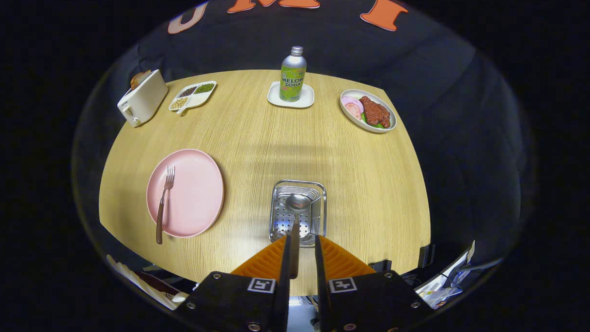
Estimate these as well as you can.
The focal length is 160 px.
1. The surface at (339, 218) closer than 20 cm to the lens? Reply YES or NO.
NO
2. The wooden table near (261, 134) closer than 80 cm to the lens? Reply YES or NO.
YES
3. The pink plate near (193, 197) closer than 12 cm to the lens? Reply YES or NO.
NO
